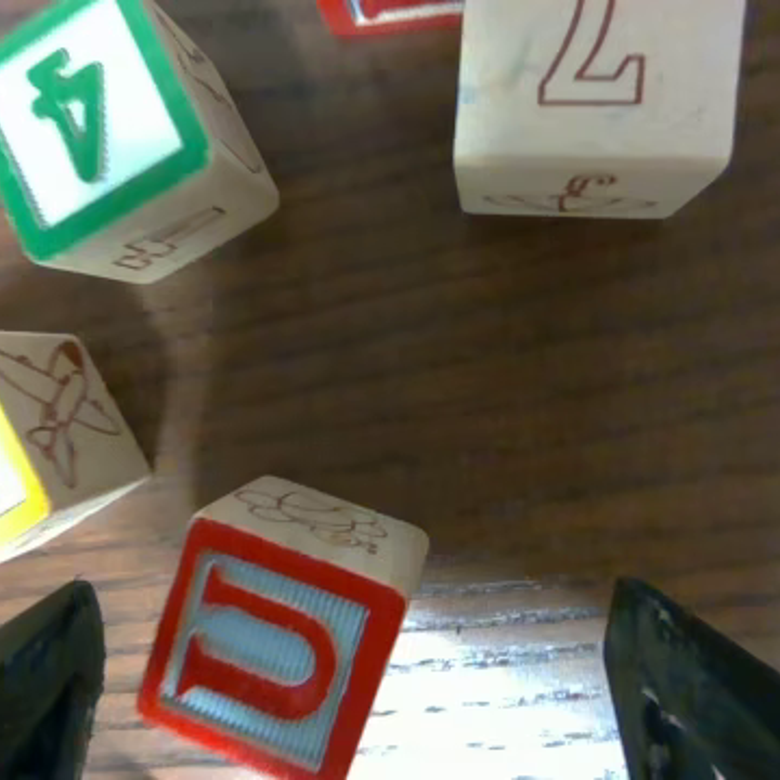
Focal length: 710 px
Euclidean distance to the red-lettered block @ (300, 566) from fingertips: 0.6 inches.
